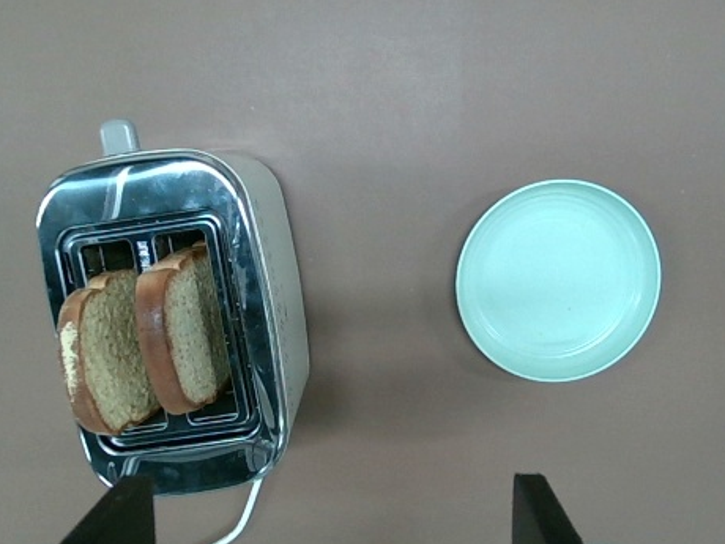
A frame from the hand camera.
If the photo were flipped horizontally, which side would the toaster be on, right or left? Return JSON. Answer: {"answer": "right"}
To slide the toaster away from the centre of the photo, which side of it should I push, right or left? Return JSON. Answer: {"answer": "right"}
